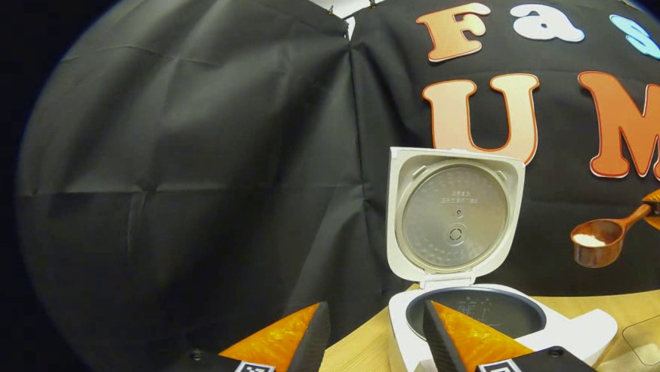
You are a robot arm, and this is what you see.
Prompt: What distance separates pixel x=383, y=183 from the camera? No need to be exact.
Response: 782 millimetres

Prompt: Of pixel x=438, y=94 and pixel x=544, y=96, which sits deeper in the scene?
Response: Pixel x=438, y=94

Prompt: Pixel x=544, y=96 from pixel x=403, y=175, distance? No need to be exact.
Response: 477 millimetres

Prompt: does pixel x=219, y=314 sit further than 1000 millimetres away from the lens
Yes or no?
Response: No

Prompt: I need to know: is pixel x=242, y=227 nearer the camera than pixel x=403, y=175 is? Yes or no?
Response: No

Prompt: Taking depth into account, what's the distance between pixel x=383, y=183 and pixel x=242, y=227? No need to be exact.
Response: 466 millimetres

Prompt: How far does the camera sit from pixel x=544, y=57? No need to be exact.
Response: 364 millimetres

